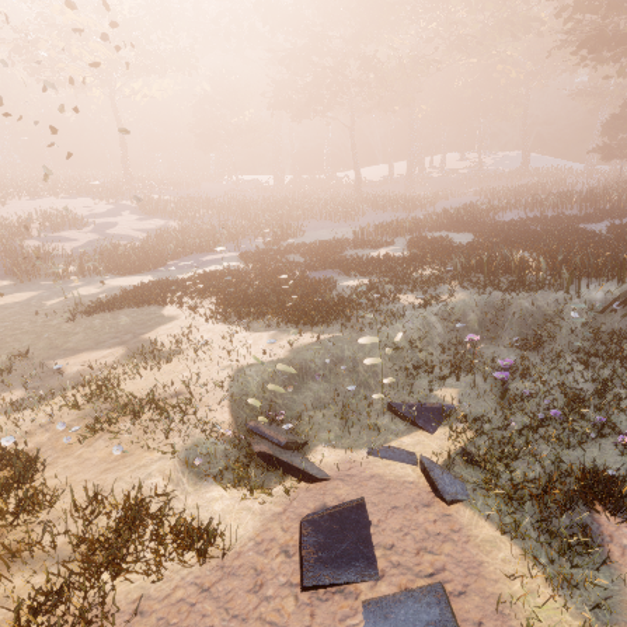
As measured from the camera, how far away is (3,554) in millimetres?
6392

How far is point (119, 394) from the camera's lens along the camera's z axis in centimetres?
1113

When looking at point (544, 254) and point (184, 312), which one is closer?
point (184, 312)

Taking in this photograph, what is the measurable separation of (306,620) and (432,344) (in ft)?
29.9

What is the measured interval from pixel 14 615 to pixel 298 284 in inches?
543

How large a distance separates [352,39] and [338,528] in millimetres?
49973

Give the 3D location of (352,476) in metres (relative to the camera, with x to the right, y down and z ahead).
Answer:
(0.73, 3.02, 7.97)

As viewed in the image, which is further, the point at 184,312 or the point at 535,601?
the point at 184,312

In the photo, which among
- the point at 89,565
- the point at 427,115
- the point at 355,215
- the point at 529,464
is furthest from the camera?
the point at 427,115

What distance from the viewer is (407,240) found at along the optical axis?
27619 millimetres

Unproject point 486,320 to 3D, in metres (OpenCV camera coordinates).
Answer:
(5.53, 0.27, 14.10)

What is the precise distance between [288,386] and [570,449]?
633 centimetres

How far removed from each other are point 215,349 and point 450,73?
74.8 meters

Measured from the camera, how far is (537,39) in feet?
195

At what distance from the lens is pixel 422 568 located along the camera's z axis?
19.0 ft

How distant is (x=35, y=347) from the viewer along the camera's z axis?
1579cm

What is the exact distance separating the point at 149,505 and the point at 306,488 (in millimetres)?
2765

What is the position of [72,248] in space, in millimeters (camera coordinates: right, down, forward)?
(-16506, -4219, 32585)

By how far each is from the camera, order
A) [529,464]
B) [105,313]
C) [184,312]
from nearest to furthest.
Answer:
1. [529,464]
2. [184,312]
3. [105,313]

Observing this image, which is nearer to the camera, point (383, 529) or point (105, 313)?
point (383, 529)

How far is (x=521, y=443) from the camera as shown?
8.11 metres

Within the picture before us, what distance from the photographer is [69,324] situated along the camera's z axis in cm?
1757

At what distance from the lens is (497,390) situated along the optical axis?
10.2 metres
